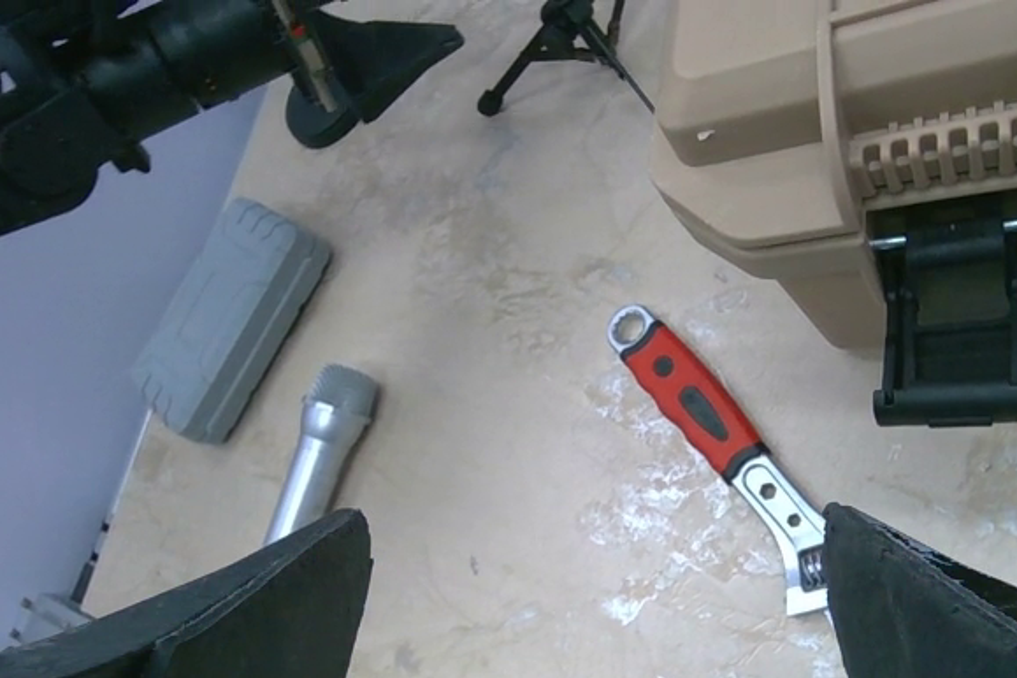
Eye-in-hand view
After exchanging the two side halves of this picture, would the left half contain the grey case @ [255, 273]? Answer: no
Which border of the image, left or right, is farther from the grey case @ [255, 273]? Answer: right
